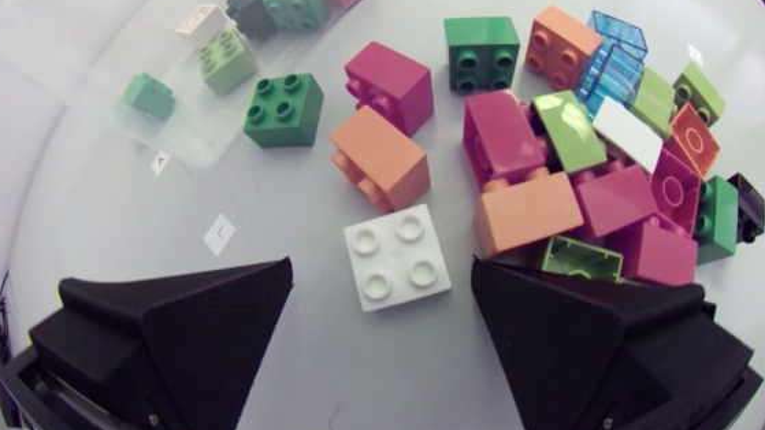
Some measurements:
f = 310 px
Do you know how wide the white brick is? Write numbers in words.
three centimetres

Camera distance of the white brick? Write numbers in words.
ten centimetres

